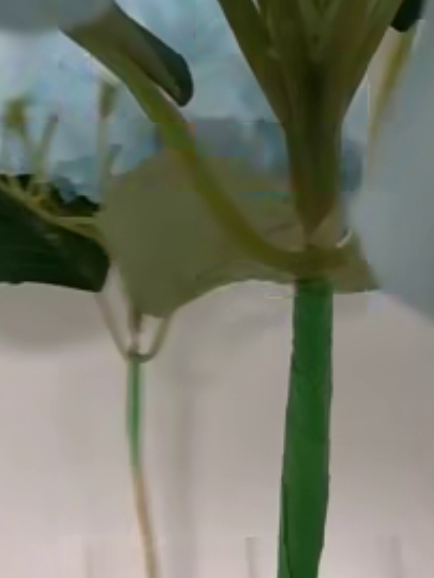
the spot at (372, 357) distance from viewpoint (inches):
11.2
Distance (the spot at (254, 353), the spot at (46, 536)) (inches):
4.2
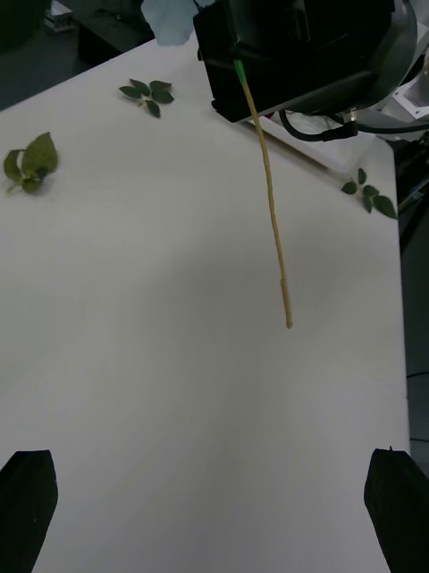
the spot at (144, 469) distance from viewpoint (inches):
12.8
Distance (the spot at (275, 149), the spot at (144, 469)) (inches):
27.2
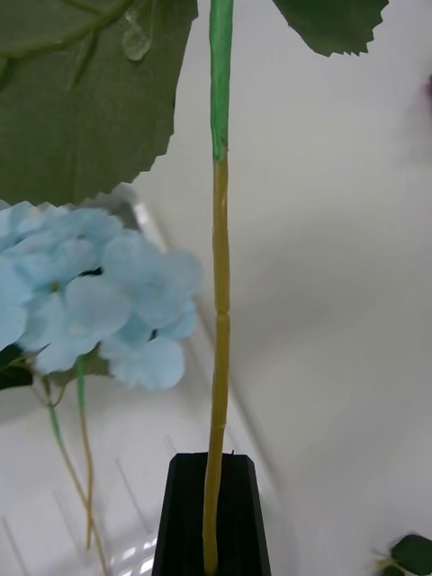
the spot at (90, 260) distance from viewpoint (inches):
8.7
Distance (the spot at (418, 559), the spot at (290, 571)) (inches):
5.0
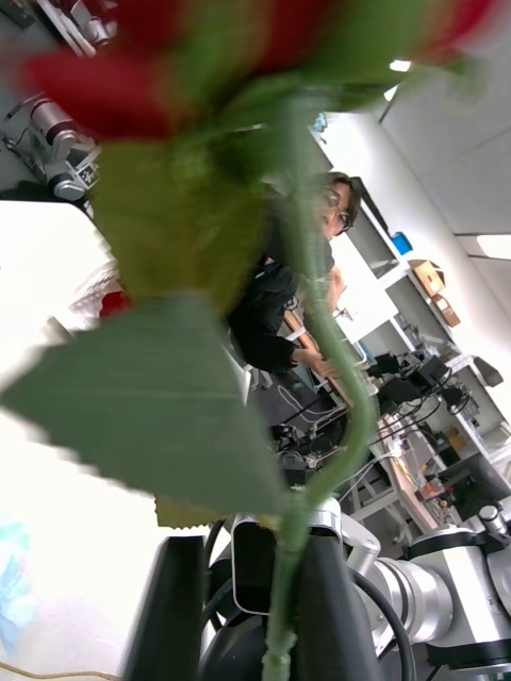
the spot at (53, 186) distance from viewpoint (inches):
81.9
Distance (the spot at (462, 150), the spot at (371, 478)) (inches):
136.0
